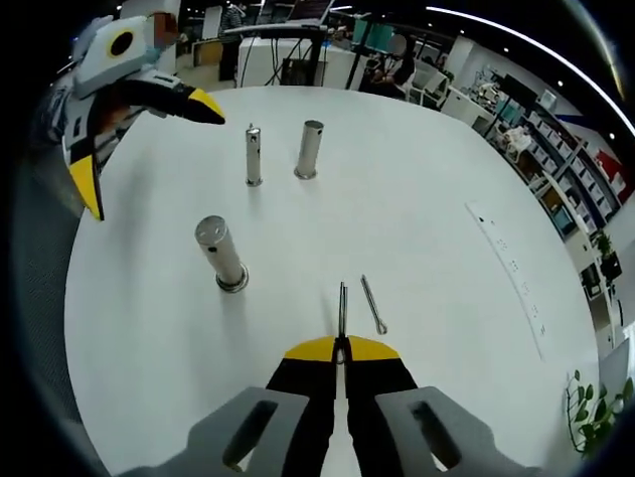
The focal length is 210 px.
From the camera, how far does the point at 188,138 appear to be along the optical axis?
0.253 metres

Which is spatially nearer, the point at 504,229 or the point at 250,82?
the point at 504,229

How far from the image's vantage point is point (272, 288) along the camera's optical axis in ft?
0.519

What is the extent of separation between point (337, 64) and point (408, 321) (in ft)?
6.544

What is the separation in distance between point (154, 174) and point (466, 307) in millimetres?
395

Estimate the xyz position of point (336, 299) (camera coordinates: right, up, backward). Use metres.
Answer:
(0.015, -0.048, -0.162)

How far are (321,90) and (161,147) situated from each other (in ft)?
1.305

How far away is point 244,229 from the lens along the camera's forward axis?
0.600 ft

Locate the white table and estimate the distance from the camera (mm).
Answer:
(418, 198), 253 mm

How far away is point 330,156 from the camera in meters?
0.268

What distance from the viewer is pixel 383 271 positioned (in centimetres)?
18.3

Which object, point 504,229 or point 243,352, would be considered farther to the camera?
point 504,229

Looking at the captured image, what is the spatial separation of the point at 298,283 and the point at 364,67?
210.0 centimetres

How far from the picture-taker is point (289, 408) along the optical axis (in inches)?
1.85

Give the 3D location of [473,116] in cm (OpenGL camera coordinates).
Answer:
(222.8, 181.8, -209.5)

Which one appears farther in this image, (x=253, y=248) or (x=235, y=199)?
(x=235, y=199)

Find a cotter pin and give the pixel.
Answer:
[342, 302]

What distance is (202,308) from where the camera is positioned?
5.44 inches

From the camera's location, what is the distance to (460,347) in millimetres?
148
